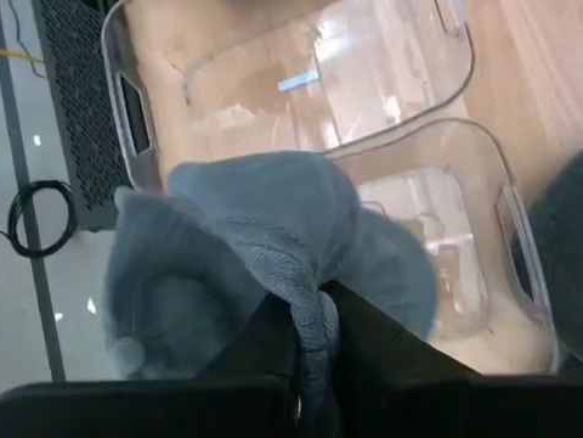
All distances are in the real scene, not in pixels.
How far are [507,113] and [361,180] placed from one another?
0.127m

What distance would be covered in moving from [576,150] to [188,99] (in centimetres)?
35.0

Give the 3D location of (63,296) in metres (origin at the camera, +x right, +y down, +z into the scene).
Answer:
(-0.921, 0.312, 1.527)

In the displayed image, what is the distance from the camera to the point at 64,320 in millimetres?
1524

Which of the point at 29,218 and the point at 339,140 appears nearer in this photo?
the point at 339,140

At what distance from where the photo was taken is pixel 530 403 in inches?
1.42

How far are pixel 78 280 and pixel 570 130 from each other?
162.0 centimetres

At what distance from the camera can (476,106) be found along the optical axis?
33.7 centimetres

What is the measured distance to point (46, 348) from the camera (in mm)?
1614

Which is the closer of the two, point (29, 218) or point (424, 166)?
point (424, 166)

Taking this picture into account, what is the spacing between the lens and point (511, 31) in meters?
0.331

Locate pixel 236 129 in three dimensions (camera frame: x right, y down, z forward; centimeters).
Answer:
(-5.6, -9.0, 39.5)

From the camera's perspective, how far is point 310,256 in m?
0.097

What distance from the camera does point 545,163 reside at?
0.322 metres

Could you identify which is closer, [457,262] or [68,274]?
[457,262]

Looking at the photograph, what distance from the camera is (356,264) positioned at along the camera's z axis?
122mm

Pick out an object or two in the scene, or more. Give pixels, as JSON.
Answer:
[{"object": "clear bin", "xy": [508, 231]}, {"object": "hat", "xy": [265, 245]}]

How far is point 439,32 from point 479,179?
131 mm
